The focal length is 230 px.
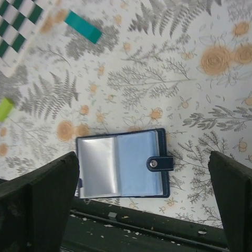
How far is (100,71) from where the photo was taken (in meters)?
0.415

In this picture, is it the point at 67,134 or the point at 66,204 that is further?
the point at 67,134

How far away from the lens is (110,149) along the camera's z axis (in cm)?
37.2

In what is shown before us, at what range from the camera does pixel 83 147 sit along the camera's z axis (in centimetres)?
38.1

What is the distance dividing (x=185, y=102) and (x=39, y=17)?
378 mm

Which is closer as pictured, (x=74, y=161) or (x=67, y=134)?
(x=74, y=161)

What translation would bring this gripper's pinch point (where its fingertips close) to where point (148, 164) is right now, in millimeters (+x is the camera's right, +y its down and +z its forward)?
(20, 34, 170)

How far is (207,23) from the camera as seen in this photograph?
1.096ft

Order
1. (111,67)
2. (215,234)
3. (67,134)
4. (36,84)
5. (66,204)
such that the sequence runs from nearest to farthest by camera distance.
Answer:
(66,204) < (215,234) < (111,67) < (67,134) < (36,84)

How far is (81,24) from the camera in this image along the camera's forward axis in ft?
1.412

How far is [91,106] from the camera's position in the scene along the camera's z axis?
0.416 m

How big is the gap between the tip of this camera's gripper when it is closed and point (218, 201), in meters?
0.053

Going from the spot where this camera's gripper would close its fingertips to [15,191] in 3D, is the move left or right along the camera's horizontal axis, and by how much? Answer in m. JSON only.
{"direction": "left", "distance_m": 0.052}

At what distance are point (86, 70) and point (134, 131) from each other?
0.155 meters

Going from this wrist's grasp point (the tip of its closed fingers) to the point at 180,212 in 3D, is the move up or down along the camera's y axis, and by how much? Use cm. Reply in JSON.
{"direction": "down", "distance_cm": 10.6}

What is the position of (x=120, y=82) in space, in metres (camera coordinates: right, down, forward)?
(-0.008, -0.074, 0.393)

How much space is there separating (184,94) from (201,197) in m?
0.153

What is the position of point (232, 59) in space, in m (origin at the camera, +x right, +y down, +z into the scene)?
(0.152, -0.095, 0.311)

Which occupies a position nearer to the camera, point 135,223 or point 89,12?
point 135,223

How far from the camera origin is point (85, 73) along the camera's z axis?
1.415 feet

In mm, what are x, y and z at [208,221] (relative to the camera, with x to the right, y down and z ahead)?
(114, 133, 303)

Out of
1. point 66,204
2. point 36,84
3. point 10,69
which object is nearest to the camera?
point 66,204

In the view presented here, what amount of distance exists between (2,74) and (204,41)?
1.479 feet

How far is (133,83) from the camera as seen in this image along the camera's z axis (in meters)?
0.382

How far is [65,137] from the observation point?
0.435 metres

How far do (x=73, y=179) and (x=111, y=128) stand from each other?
25.2 centimetres

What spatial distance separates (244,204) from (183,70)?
0.282 metres
